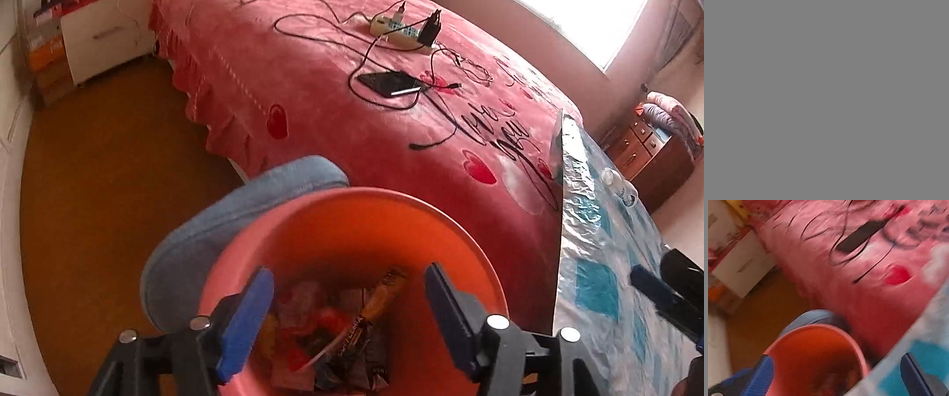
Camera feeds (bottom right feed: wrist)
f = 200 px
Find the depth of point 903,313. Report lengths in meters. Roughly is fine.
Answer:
0.27 m
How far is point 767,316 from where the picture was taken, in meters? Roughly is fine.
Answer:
1.41 m
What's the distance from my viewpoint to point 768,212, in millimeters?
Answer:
1347 mm
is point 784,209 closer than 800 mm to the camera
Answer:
no
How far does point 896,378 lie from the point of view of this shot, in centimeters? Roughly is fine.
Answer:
14 cm
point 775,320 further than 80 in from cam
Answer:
no
